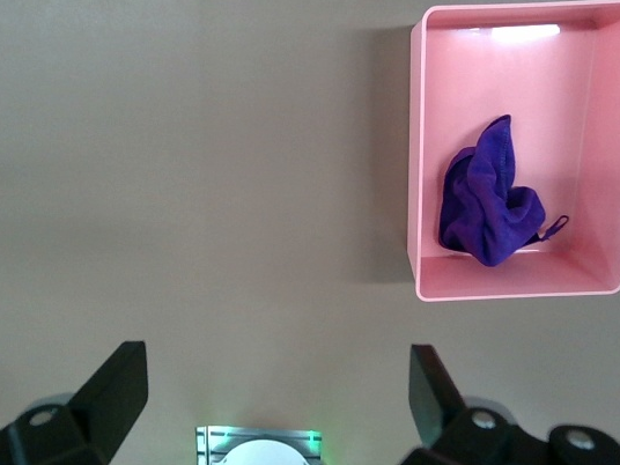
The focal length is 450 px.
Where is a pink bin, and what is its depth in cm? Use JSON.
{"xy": [414, 144], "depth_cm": 51.8}
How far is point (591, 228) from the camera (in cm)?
55.3
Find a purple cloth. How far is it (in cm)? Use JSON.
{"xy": [494, 196], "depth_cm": 50.5}
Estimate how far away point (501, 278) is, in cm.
54.6
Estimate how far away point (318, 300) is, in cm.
62.7
